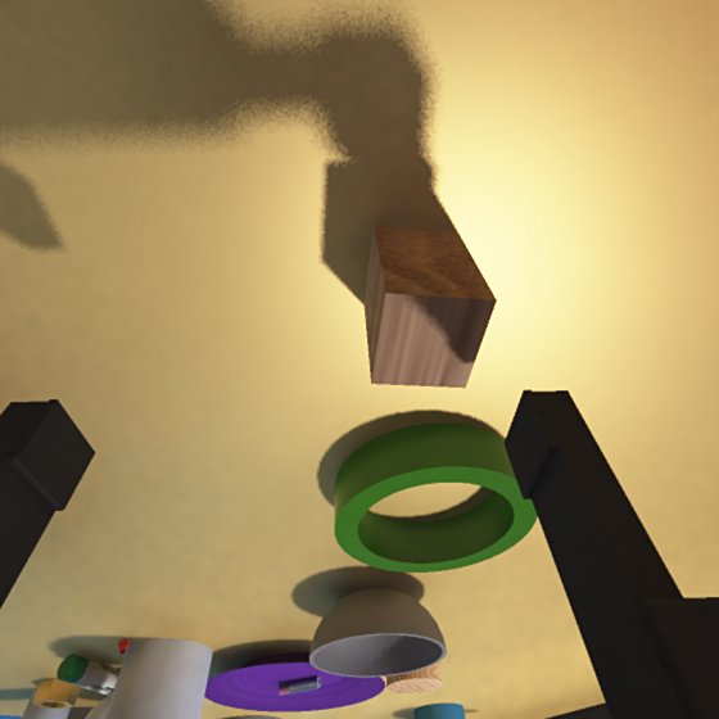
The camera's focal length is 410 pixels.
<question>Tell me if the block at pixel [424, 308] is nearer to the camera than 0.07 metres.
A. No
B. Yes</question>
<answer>A. No</answer>
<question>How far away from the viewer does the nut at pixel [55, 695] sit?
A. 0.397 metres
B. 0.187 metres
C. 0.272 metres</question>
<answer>A. 0.397 metres</answer>
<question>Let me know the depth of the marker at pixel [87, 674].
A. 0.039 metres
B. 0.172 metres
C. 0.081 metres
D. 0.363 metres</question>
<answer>D. 0.363 metres</answer>
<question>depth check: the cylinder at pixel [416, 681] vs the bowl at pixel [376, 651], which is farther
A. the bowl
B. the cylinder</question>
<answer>B. the cylinder</answer>
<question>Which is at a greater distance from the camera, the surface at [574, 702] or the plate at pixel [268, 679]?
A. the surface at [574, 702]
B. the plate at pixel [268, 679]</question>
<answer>A. the surface at [574, 702]</answer>
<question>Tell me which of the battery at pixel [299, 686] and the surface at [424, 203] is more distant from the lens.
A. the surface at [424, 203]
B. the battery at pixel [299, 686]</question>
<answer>B. the battery at pixel [299, 686]</answer>
